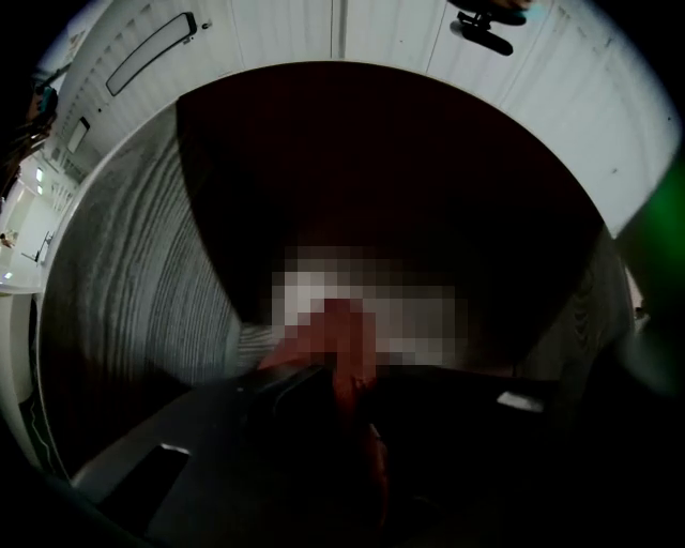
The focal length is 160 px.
1. Which sits further from the lens, point column 273, row 287 or point column 210, row 310?
point column 273, row 287
2. What depth does the camera see point column 428, row 323 at?
13.2 cm
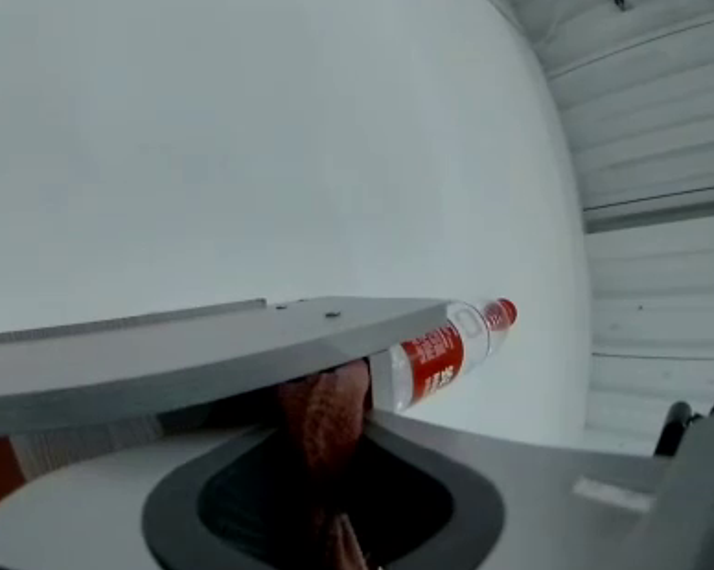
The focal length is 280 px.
3. Which sits further from the lens, point column 46, row 273 or point column 321, row 405?
point column 46, row 273
4. What depth does the camera see the cloth located at column 326, row 416 at?
8.8 cm
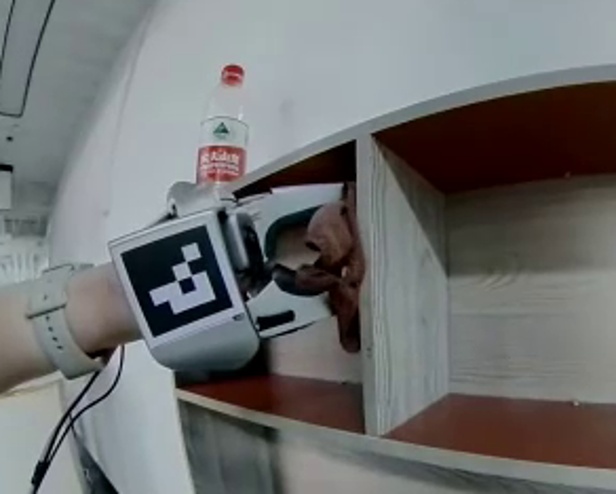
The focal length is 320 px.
5. Which sits further from the lens, the brownish-pink cloth located at column 340, row 273 or point column 321, row 459?
point column 321, row 459
6. What depth does the camera see point column 344, row 119 at?
42.4 cm
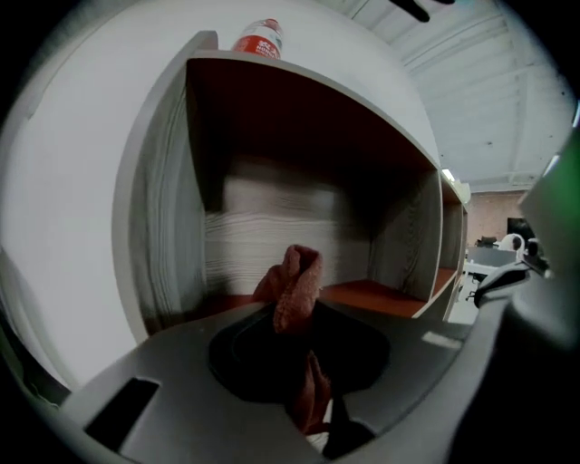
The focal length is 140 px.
7. Which sits further from the lens, the cloth located at column 292, row 281 or point column 327, row 211?
point column 327, row 211
8. What depth does the camera see point column 174, row 170 at?
7.1 cm
